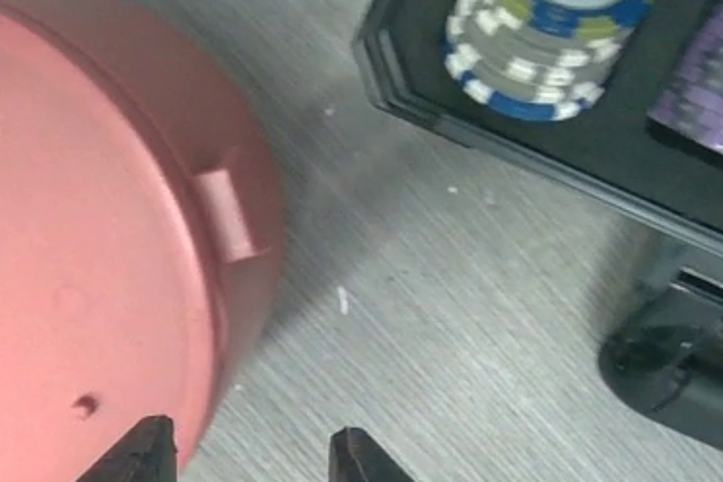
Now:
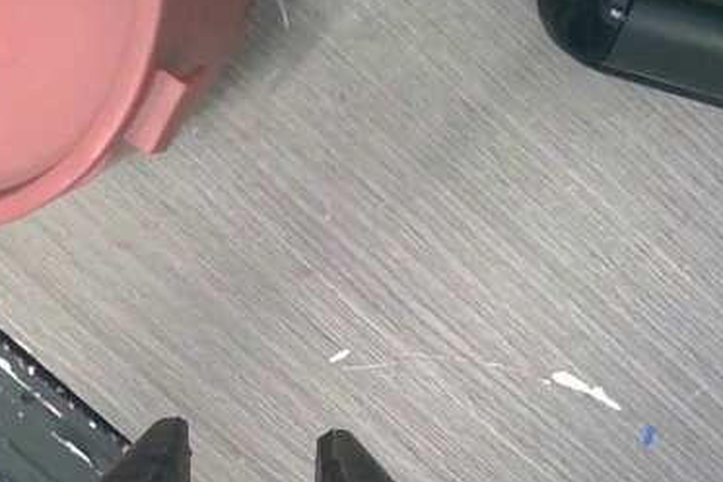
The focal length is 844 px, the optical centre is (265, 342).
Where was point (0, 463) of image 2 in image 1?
out of view
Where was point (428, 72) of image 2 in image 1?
[477, 376]
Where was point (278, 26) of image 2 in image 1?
[335, 310]
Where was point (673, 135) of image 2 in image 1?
[701, 465]
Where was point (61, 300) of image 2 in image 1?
out of view
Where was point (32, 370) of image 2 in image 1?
out of view
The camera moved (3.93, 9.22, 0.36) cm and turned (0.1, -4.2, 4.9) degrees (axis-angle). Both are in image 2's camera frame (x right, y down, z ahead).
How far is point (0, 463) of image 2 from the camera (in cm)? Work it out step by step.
Match in image 1: out of view, so can't triangulate
Depth ~ 38.7 cm
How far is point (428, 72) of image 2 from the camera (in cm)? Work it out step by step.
Match in image 1: (477, 376)
Lens distortion: small
With the camera's turn undone = (477, 376) rotated by (-0.1, 4.2, -4.9) degrees = (546, 357)
Shift in y = 357 - 72 = 285 px
Pixels from centre = 357 - 342 = 15 px
Depth = (focal length * move down - pixels from centre * move ahead) / shift = (844 * 9.22 - 15 * 0.36) / 285 = (7781.68 - 5.4) / 285 = 7776.28 / 285 = 27.3 cm
